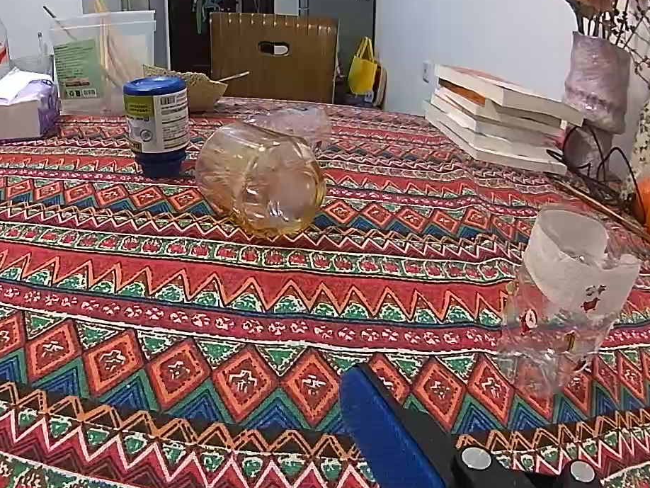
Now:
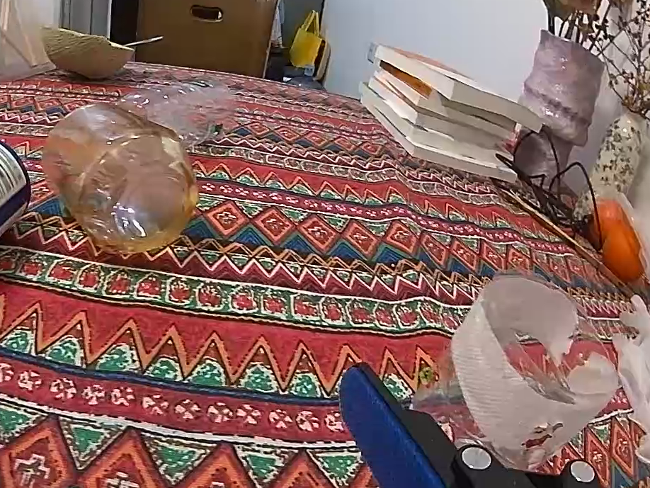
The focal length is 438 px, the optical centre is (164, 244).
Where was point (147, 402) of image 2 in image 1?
[317, 330]
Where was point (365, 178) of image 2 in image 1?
[440, 178]
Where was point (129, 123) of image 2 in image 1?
[268, 137]
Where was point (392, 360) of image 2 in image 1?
[483, 300]
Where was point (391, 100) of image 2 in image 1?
[452, 113]
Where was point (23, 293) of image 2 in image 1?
[199, 267]
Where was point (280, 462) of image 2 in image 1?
[418, 364]
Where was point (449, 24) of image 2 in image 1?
[494, 36]
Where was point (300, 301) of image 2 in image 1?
[409, 264]
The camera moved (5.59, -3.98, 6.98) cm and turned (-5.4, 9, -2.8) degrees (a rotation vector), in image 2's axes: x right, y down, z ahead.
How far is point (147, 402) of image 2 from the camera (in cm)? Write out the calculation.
In image 1: (317, 330)
Lens distortion: too large to triangulate
Depth ~ 18.5 cm
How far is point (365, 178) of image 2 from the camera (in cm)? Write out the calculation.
In image 1: (440, 178)
Lens distortion: too large to triangulate
Depth ~ 40.8 cm
